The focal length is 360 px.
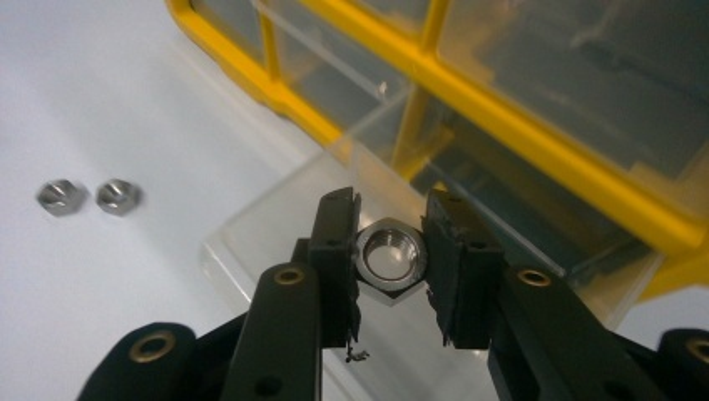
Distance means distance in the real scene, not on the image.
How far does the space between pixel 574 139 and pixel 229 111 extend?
0.25 meters

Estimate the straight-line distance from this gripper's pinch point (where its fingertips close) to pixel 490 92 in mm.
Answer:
78

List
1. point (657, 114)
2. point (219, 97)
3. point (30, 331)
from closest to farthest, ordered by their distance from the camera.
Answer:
point (657, 114), point (30, 331), point (219, 97)

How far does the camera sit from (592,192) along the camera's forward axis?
0.444 feet

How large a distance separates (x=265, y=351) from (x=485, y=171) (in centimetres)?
21.1

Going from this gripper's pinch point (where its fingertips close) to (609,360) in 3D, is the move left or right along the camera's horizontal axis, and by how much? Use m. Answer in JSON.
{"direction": "right", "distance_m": 0.027}

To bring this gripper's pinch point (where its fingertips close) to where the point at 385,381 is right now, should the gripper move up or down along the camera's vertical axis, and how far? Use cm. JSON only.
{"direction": "down", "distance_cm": 9.4}

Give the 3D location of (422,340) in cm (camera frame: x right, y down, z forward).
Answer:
(4.0, 8.2, 21.1)

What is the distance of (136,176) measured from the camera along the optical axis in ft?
0.84

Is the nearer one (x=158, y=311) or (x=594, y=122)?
(x=594, y=122)

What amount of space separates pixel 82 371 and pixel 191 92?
21.1cm

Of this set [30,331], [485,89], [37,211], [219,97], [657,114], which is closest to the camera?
[657,114]

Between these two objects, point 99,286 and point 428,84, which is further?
point 99,286

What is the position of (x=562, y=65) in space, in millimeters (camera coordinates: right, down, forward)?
(72, -46, 124)

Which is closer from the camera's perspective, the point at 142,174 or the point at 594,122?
the point at 594,122

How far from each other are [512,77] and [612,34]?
0.04 metres

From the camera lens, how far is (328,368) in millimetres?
202

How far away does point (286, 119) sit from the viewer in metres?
0.29

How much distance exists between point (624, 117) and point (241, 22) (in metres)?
0.24

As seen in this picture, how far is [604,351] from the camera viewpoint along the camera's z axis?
0.05 meters

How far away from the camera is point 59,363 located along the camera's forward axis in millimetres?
195

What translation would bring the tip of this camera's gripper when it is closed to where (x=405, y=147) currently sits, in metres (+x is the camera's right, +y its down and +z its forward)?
(0.021, -0.037, 0.102)

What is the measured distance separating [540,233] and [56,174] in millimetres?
324

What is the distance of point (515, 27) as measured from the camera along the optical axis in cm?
12.7

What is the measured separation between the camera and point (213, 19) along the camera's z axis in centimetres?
29.7

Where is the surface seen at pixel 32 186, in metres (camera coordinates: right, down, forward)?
(-0.220, -0.009, 0.247)

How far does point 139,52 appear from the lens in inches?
12.63
